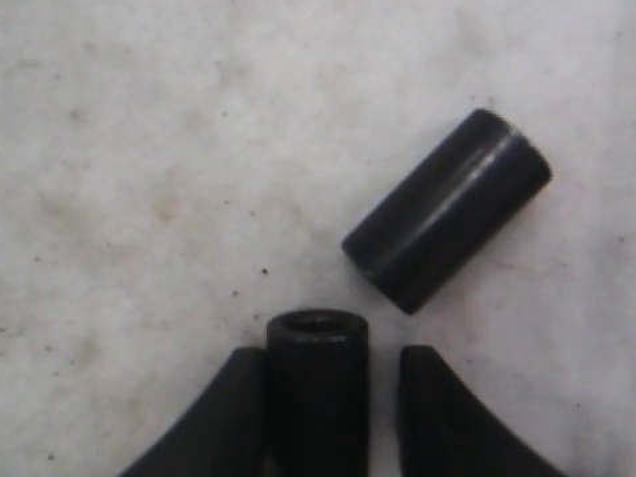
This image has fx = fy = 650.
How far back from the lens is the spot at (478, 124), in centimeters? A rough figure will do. 11 centimeters
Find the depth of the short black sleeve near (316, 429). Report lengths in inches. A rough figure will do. 4 inches
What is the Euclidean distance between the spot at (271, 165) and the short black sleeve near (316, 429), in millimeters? 47 millimeters
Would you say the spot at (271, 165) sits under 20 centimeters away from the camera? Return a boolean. true
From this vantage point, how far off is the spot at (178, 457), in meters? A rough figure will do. 0.08 meters
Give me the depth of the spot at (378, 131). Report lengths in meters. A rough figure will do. 0.12 meters
